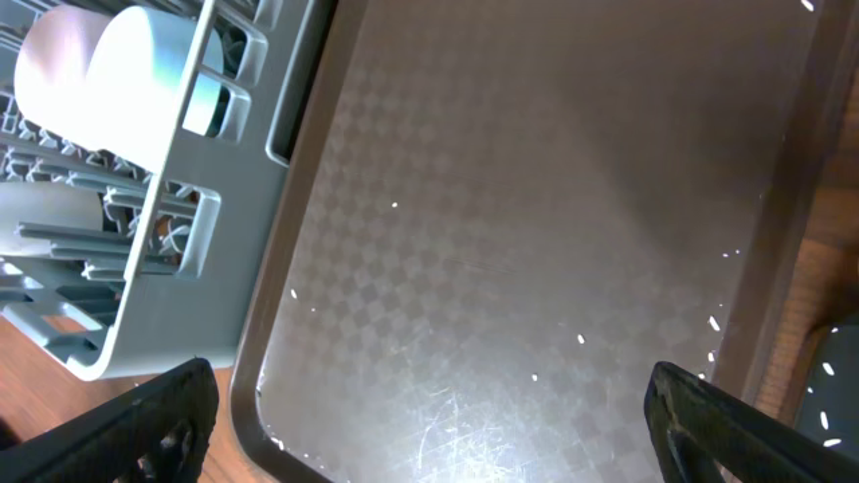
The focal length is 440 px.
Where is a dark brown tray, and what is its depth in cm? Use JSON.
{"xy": [544, 201], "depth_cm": 25.0}
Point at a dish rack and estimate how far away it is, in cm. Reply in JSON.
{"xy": [159, 310], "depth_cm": 27.3}
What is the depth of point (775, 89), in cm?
20.8
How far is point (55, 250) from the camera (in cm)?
31.1
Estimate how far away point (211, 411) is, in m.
0.092
